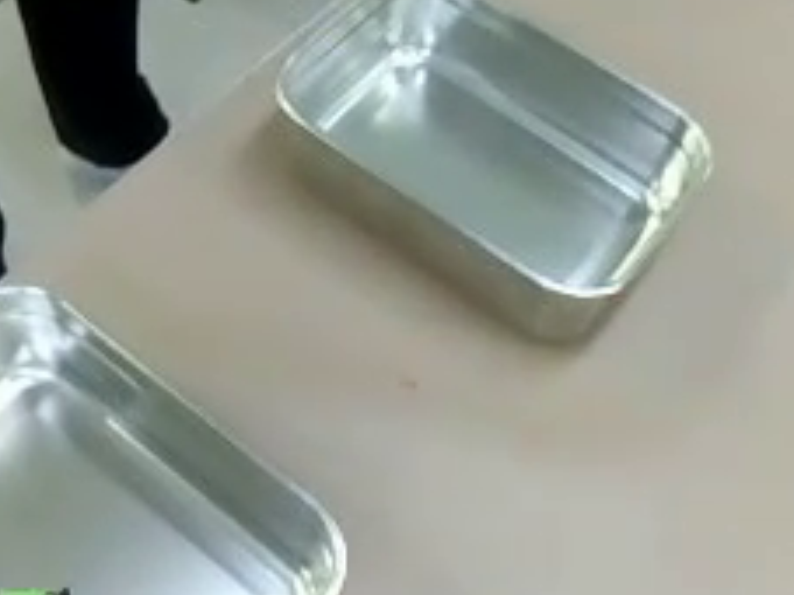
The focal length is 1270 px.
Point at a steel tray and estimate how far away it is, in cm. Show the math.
Position in the image: (512, 162)
Edge pixels: (316, 29), (651, 253)
Apparent span = √((651 - 316)² + (253 - 29)²) = 403 px
Real span ≈ 18.7 cm
Distance = focal length × real span / apparent span = 1270 × 18.7 / 403 = 58.9 cm
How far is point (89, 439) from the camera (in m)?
0.51
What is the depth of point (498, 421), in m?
0.54
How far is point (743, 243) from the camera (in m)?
0.61
